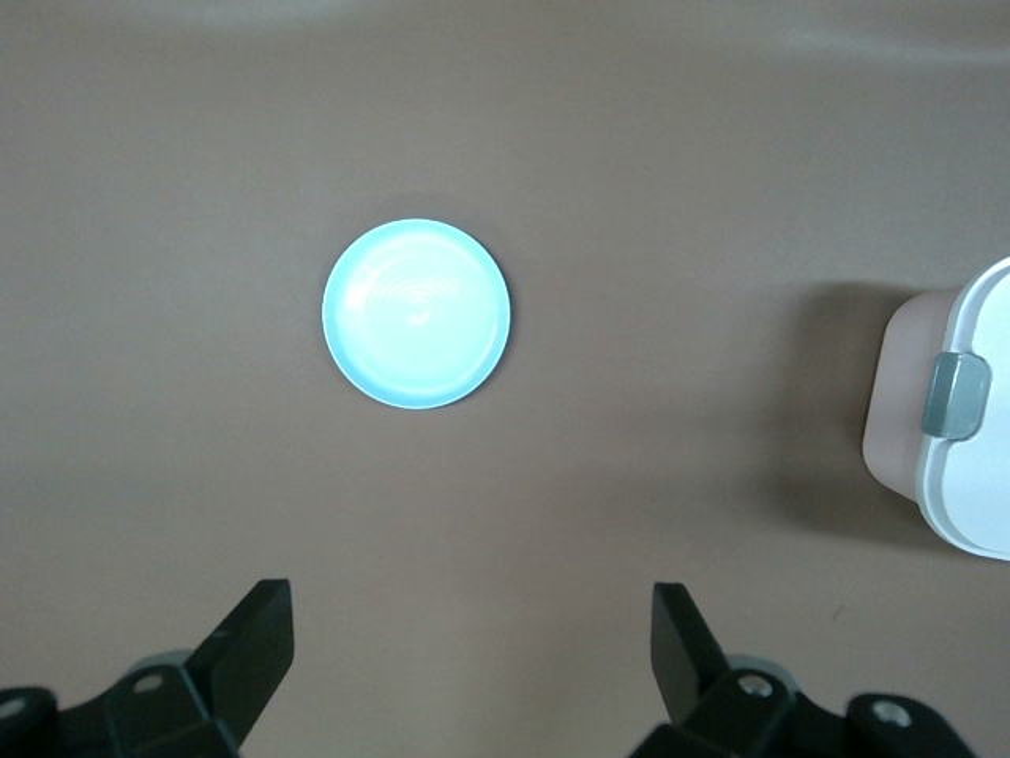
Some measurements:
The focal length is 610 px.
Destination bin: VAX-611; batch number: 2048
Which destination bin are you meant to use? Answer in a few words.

Bin VAX-611

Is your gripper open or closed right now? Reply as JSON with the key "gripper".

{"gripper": "open"}

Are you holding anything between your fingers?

No, nothing.

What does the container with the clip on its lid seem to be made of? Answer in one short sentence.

It seems to be made of plastic.

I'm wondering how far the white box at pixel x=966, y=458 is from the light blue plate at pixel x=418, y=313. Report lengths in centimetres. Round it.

48

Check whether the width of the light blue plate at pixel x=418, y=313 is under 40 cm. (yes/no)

Yes

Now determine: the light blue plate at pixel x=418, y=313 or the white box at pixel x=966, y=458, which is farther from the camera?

light blue plate

